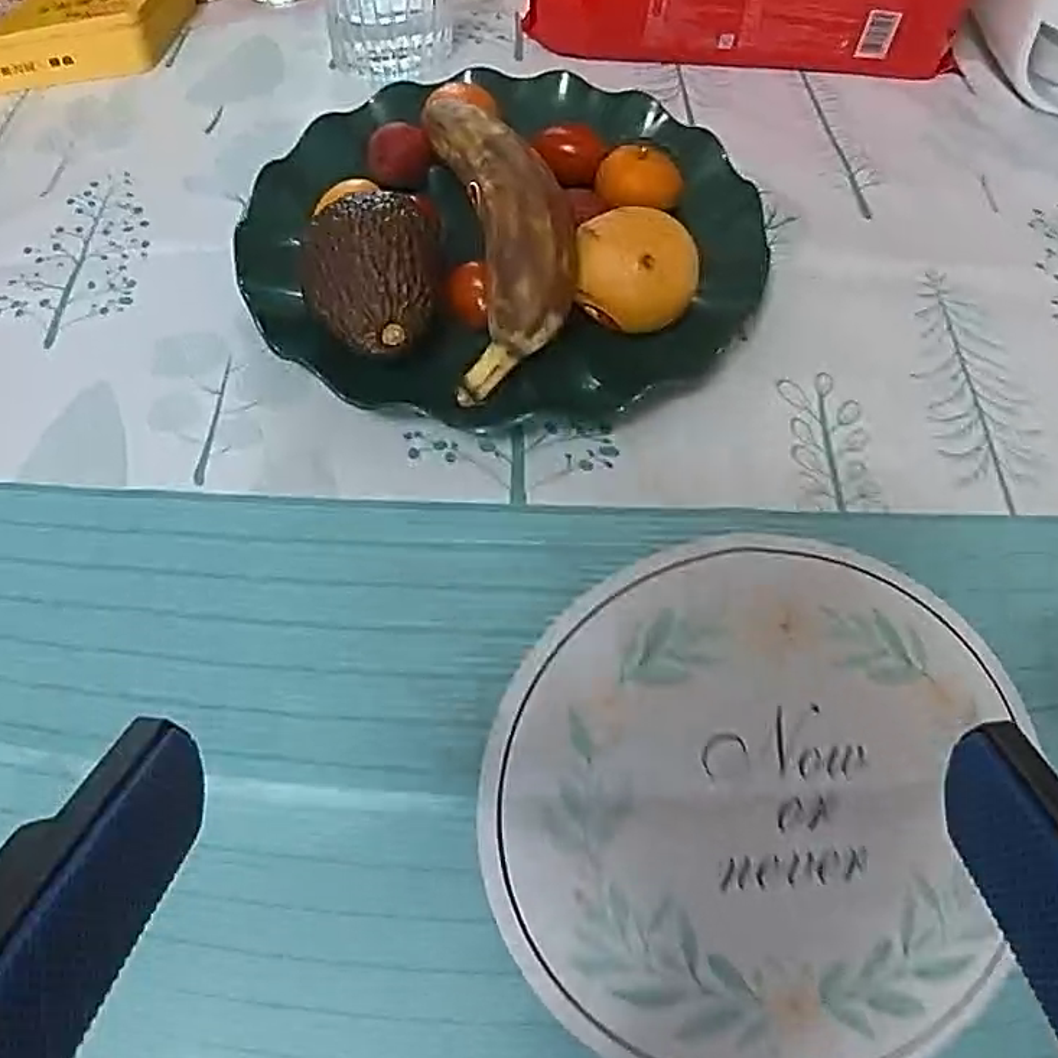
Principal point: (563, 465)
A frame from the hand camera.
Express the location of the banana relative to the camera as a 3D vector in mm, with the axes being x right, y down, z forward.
(-19, -109, 337)
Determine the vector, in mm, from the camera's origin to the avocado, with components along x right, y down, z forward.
(-73, -86, 326)
